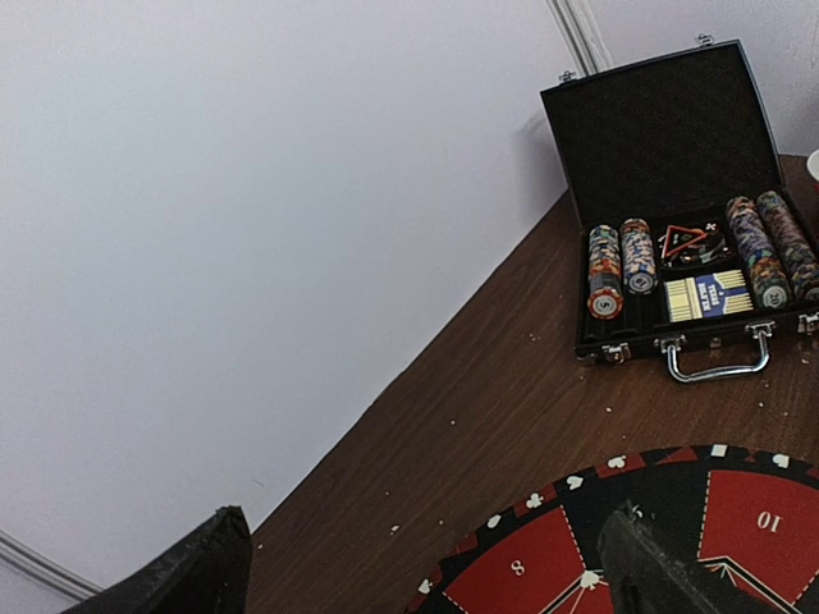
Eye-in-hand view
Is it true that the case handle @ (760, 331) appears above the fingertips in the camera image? Yes.
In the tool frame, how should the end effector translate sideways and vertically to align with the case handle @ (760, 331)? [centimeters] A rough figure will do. It's 31 cm right and 6 cm down.
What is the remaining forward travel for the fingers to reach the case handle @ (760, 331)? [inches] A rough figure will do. I'd say 9 in.
